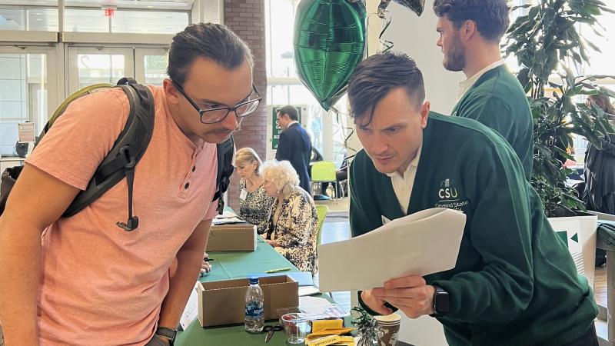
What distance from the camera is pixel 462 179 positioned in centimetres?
117

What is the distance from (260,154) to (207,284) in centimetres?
588

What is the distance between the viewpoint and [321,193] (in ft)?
39.2

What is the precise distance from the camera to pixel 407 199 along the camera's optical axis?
1244 mm

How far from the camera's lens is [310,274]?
269cm

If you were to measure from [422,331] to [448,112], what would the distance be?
0.95m

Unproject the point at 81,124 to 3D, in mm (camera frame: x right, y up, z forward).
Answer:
(-475, 102, 1130)

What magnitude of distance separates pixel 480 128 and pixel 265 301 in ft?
3.83

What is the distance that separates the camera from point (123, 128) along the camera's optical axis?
3.95 ft

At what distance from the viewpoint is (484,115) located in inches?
58.5

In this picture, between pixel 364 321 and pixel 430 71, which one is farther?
pixel 430 71

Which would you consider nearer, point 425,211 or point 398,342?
point 425,211

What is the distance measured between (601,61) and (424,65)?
8.70 metres

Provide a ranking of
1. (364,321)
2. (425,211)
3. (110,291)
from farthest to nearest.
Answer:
(364,321) > (110,291) > (425,211)

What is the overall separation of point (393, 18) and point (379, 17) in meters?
0.63

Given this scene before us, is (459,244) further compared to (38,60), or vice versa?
(38,60)

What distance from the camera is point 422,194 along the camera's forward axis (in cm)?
121

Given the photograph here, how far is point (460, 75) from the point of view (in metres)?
2.35

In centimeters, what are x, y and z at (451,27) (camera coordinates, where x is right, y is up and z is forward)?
(38, 39, 143)

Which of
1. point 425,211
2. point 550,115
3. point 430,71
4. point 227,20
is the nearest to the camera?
point 425,211

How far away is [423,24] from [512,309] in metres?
1.41

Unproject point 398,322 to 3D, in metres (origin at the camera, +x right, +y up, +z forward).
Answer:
(0.30, -0.49, 1.77)

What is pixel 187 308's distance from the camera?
7.29 ft
